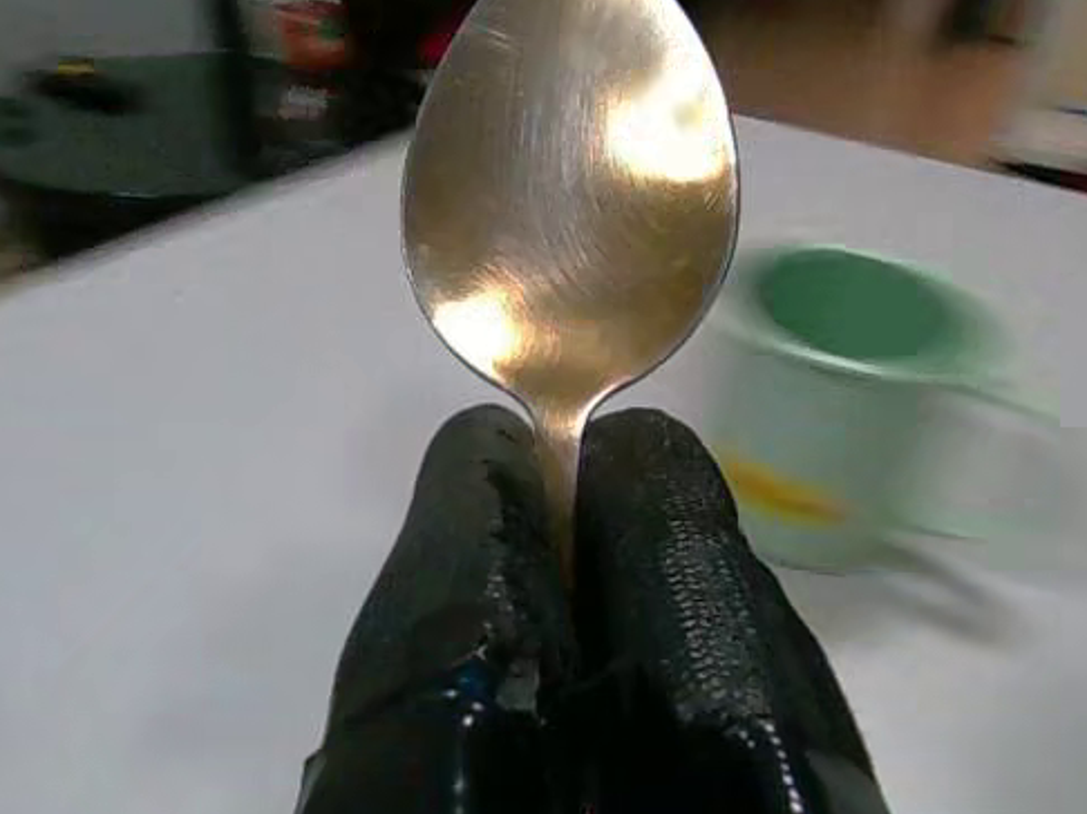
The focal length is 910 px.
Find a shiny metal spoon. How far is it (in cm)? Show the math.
Pixel: (569, 180)
Edge pixels: (408, 166), (700, 316)
Apparent size = √((700 − 408)² + (316 − 166)²) = 328 px
Physical size ≈ 4.1 cm
Distance = focal length × physical size / apparent size = 910 × 4.1 / 328 = 11.4 cm
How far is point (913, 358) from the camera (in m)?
0.303
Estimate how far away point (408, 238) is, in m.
0.116
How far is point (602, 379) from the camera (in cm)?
10.9
